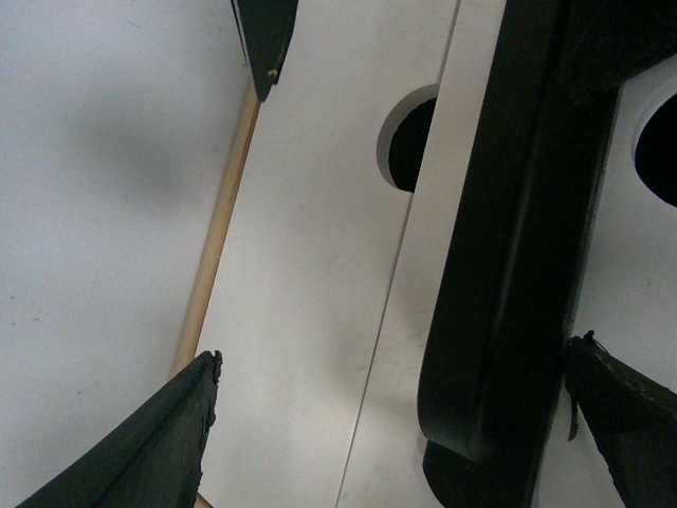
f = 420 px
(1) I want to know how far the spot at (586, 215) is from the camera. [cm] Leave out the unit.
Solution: 10.2
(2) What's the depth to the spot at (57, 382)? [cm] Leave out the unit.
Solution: 18.3
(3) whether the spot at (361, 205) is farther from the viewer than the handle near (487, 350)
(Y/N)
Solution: Y
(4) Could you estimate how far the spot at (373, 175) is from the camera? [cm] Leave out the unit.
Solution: 15.7
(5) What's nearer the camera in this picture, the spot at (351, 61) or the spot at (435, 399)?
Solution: spot at (435, 399)
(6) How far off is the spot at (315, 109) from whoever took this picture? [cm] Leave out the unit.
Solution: 18.9
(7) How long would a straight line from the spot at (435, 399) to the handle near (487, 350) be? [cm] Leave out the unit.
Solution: 1.6
